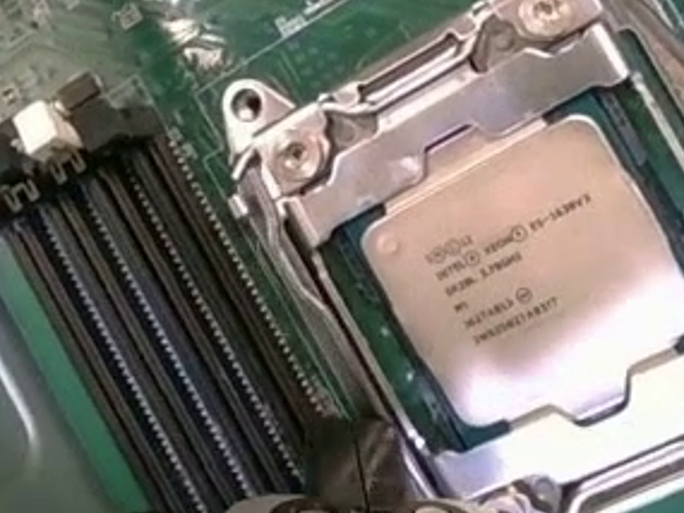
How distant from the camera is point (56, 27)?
0.170 metres

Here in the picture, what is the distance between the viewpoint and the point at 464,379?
0.158m

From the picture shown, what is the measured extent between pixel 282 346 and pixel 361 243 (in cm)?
2.6

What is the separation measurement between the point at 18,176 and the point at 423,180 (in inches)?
2.75

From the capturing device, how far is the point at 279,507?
11.7cm

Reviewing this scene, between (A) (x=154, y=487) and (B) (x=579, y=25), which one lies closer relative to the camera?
(B) (x=579, y=25)

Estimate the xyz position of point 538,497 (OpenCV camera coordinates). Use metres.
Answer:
(0.032, 0.039, 0.159)

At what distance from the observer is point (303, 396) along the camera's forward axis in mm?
170

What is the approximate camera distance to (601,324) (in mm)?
151

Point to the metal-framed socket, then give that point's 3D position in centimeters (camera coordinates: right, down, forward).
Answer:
(342,171), at (0.0, -1.4, 15.6)

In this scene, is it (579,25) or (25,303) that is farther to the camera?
(25,303)

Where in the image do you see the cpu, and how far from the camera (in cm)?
(536, 269), 15.2 cm

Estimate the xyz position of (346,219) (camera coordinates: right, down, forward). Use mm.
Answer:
(1, -6, 157)

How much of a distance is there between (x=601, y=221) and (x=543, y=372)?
0.085 ft

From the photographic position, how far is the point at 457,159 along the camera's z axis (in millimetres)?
153

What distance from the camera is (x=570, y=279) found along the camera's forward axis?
0.151 m

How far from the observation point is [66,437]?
182mm

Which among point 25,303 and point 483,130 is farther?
point 25,303
